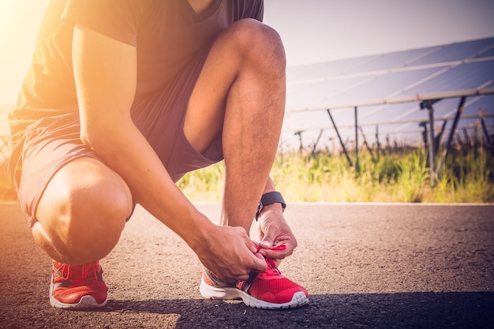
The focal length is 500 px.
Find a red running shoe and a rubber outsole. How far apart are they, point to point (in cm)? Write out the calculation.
Red running shoe: at (257, 289), depth ≈ 102.4 cm
Rubber outsole: at (248, 298), depth ≈ 103.2 cm
Offset across the image ≈ 2.7 cm
Depth offset = 103.2 − 102.4 = 0.8 cm
Distance = √(offset across the image² + depth offset²) = √(2.7² + 0.8²) = 2.8 cm
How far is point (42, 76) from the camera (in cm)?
106.6
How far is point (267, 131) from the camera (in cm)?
112.4
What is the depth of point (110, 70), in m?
0.889
